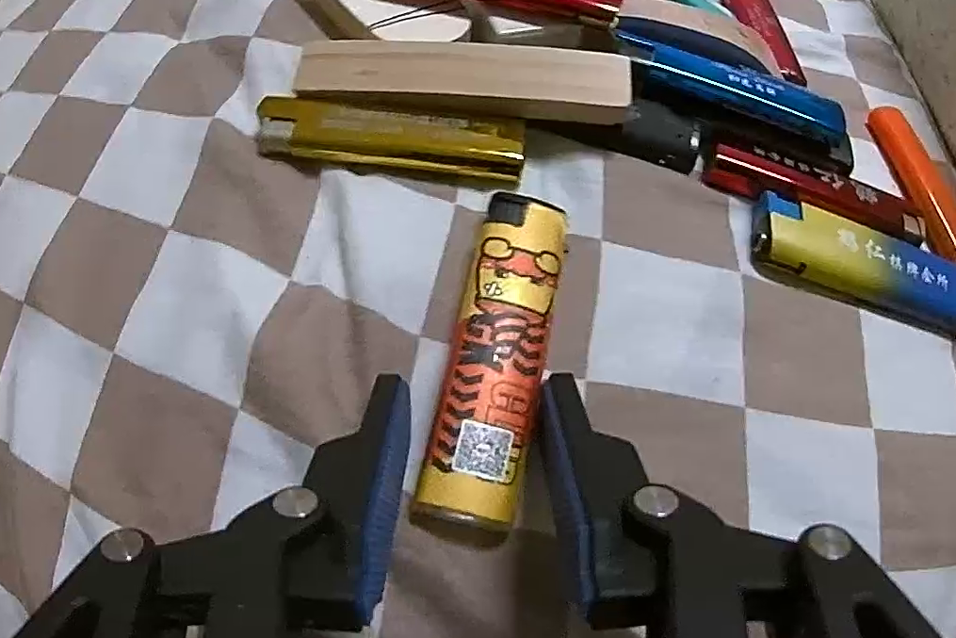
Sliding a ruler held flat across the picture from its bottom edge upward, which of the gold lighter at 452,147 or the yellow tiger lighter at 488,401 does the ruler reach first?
the yellow tiger lighter

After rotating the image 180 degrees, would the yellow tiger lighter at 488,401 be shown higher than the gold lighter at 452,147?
yes

